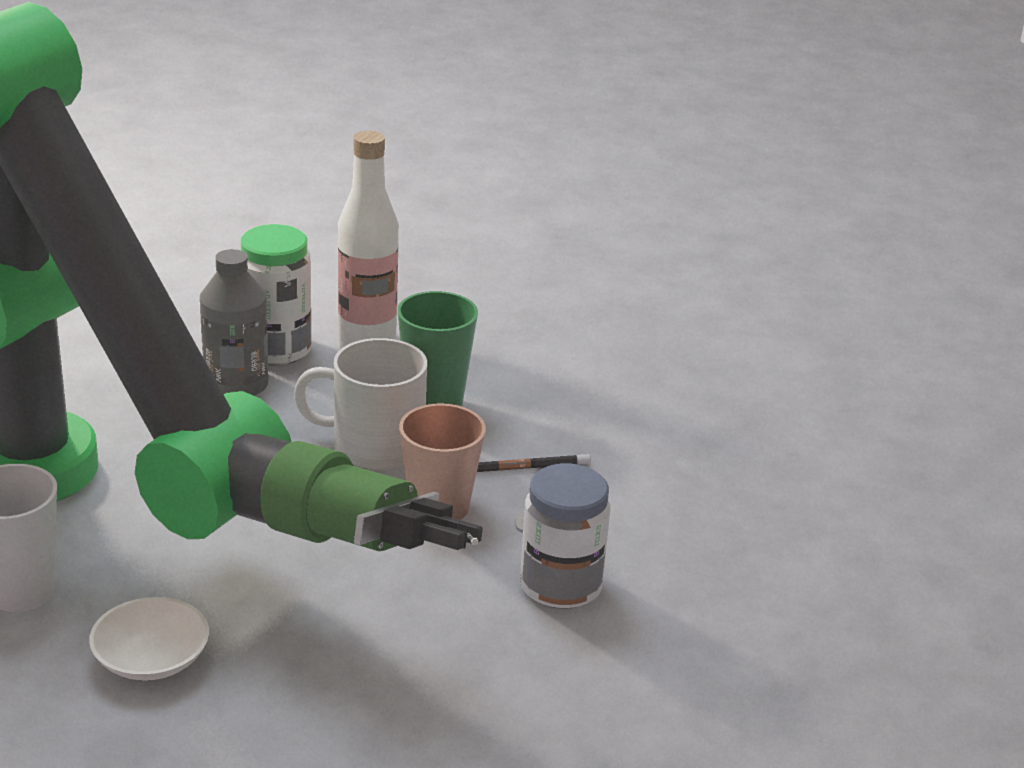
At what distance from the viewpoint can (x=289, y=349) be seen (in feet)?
5.454

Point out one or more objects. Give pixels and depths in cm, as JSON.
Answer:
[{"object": "mug", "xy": [370, 405], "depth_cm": 149.4}, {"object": "bowl", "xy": [149, 638], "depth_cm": 131.1}]

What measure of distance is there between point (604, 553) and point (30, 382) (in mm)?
506

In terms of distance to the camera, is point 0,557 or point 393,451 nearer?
point 0,557

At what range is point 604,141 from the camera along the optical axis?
7.201 feet

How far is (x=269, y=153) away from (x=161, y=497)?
0.881 metres

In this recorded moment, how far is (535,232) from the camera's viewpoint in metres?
1.958

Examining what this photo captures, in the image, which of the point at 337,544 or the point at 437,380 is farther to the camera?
the point at 437,380

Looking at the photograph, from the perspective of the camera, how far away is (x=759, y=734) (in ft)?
4.140

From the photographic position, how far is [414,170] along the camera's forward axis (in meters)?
2.086

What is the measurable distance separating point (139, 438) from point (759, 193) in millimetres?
892

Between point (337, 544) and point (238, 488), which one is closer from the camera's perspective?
point (238, 488)

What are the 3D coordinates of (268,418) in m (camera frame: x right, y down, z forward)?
(-0.194, 0.028, 1.331)

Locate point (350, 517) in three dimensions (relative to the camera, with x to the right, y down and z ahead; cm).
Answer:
(-12.0, 9.9, 123.5)

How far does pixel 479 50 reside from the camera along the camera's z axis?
245.3cm

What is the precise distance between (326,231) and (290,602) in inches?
26.40

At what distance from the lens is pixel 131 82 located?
7.474 feet

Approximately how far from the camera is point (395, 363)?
1.563 m
